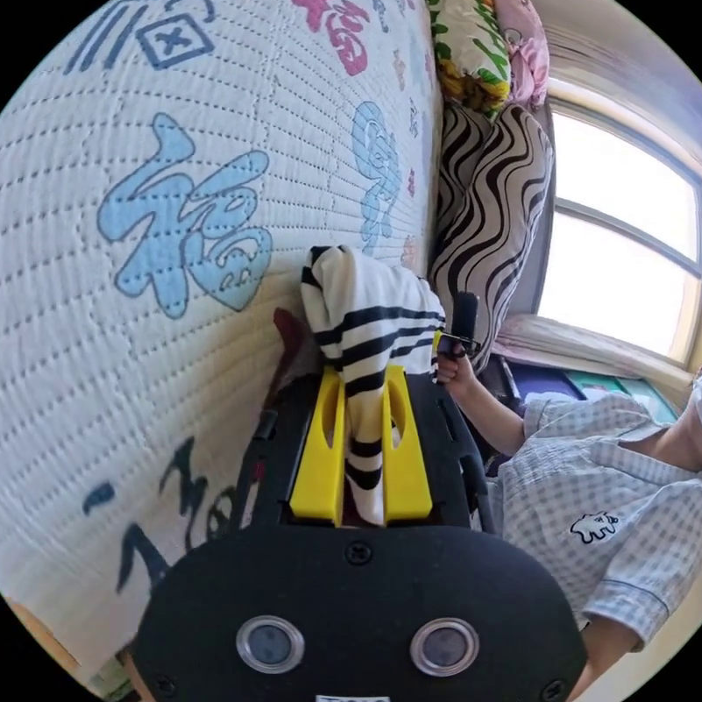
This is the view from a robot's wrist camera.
Operator: Tell me how far into the scene pixel (245, 362) sits, measured from the camera. Answer in a sentence.
Robot: Seen from the camera, pixel (245, 362) lies at a depth of 157 mm.
Operator: In the actual world, pixel (151, 328) is how far from pixel (284, 174)? Answer in a sentence.
Robot: The direct distance between pixel (151, 328) and pixel (284, 174) works out to 125 mm.
Operator: Find how much deeper pixel (534, 332) is than pixel (448, 181) in this image. Answer in a sentence.
Robot: The depth offset of pixel (534, 332) relative to pixel (448, 181) is 234 mm.
